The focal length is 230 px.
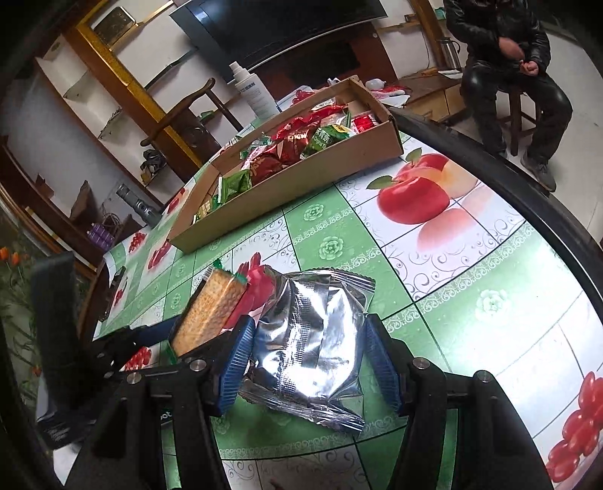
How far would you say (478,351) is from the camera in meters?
0.086

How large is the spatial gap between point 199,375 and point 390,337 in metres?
0.079

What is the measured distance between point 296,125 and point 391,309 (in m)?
0.303

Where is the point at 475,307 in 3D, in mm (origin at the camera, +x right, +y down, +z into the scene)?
(90, 25, 98)

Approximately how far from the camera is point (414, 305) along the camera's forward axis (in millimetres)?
118

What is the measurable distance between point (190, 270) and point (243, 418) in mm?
200

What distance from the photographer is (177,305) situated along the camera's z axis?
0.241 m

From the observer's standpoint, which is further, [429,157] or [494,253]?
[429,157]

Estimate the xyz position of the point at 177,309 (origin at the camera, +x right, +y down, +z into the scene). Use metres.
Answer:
(-0.151, 0.058, 0.235)

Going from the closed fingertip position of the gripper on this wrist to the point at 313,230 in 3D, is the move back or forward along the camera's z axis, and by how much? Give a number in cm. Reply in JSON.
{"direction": "forward", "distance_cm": 6.3}

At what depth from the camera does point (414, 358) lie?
3.07 inches

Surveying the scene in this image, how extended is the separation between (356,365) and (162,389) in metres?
0.083

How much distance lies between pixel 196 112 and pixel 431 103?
60.50 inches

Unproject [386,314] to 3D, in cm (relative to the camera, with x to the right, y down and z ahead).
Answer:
(4.5, 3.1, 12.4)

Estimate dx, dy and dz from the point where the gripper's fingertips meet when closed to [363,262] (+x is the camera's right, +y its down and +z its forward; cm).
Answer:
(3.6, -3.5, 2.3)

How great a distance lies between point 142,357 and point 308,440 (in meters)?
0.247

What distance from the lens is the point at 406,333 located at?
112 mm

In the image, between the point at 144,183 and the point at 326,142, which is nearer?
the point at 326,142

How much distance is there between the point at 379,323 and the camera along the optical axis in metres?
0.105

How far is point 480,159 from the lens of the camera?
0.439 feet

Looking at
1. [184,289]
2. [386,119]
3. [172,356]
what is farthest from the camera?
[184,289]

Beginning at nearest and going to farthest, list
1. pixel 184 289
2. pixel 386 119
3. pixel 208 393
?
pixel 208 393
pixel 386 119
pixel 184 289

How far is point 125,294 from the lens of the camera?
387 mm

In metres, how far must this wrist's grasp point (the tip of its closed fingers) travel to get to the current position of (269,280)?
0.067

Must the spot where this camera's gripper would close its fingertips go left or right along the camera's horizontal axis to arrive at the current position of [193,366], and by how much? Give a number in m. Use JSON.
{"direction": "left", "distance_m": 0.044}

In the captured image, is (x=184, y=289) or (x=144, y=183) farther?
(x=144, y=183)

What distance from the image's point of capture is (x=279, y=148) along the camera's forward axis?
0.823ft
